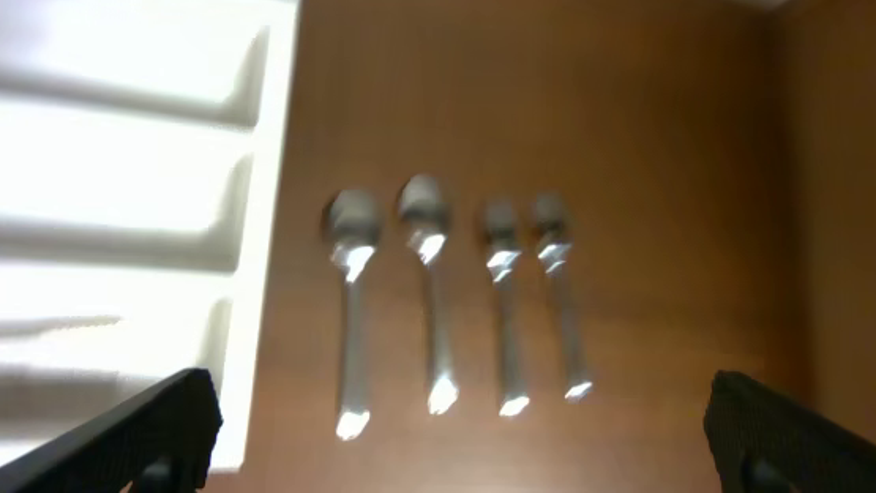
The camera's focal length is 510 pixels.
if the hand moves 50 cm straight ahead, does it still fall short of the tray at [116, 193]
=> no
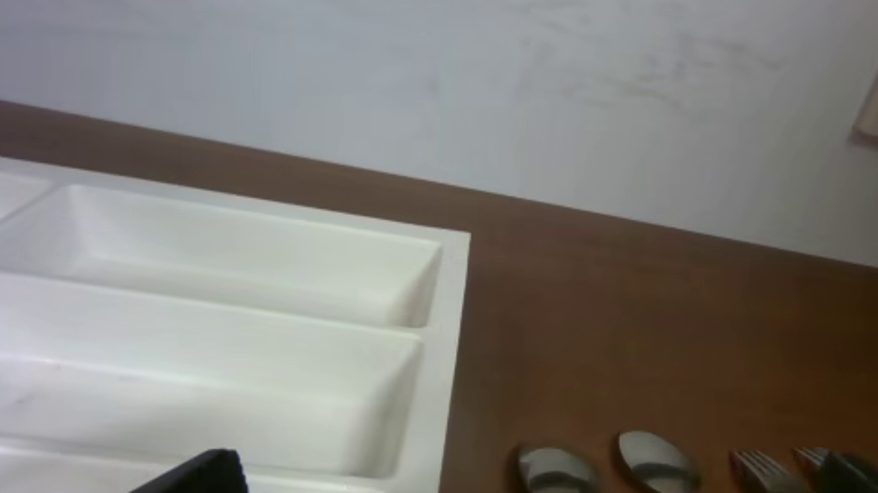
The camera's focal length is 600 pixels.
if the hand moves 6.7 cm straight ahead, does it still fall short of the spoon bowls at [558, 477]
=> yes
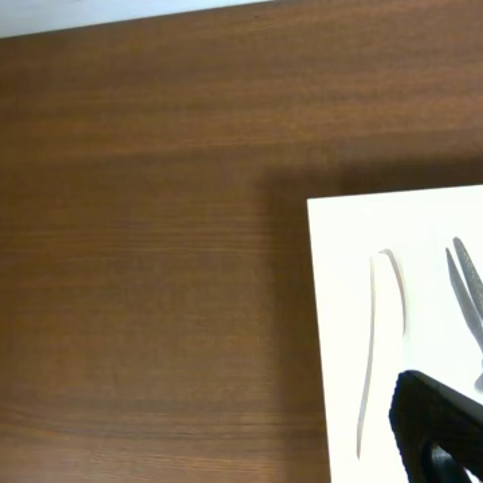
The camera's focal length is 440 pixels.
if the hand moves 40 cm straight ahead, does it still fall short of the tray at [336, 336]
=> no
